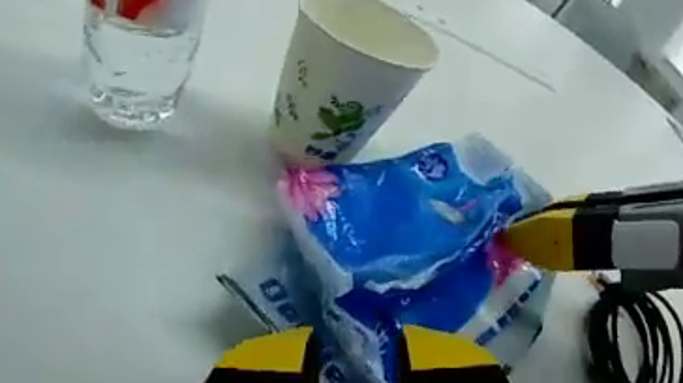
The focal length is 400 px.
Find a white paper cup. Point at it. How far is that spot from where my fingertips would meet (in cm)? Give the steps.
Where the fingertips would meet: at (348, 309), depth ~ 12.4 cm
White paper cup: at (348, 83), depth ~ 16.7 cm
Forward = object depth - fingertip depth = 16.7 - 12.4 = 4.3 cm
Right of the fingertips ~ -0.1 cm
Down from the fingertips ~ -8.1 cm
Straight-line distance = sqrt(forward**2 + right**2 + down**2) = sqrt(4.3**2 + (-0.1)**2 + (-8.1)**2) = 9.2 cm
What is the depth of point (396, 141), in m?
0.268
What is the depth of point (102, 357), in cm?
10.7
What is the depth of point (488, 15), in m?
0.662
